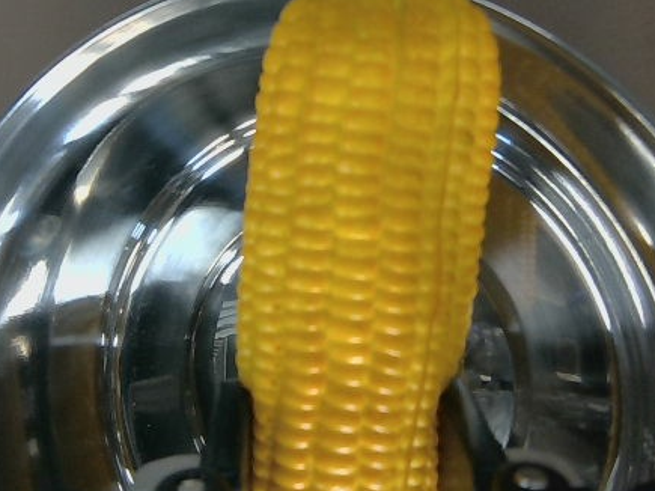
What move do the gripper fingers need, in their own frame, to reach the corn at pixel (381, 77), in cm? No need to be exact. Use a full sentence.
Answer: In the end effector's own frame, reaching the corn takes a move of 1 centimetre right, 8 centimetres up and 1 centimetre back.
